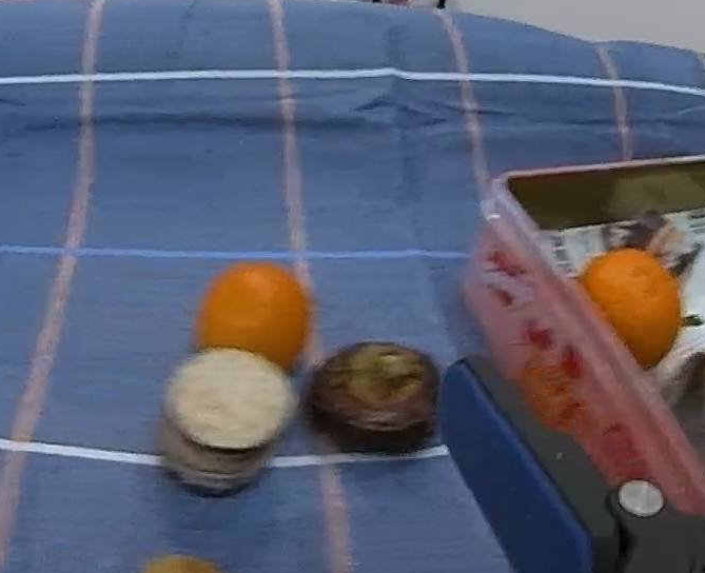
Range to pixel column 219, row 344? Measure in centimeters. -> 19.0 cm.
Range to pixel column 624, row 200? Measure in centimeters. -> 27.6 cm.
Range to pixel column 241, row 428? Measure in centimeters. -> 16.0 cm.
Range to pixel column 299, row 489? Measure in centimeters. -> 17.9 cm.
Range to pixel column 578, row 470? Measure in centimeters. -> 8.8 cm.
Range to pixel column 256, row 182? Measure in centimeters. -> 27.0 cm.
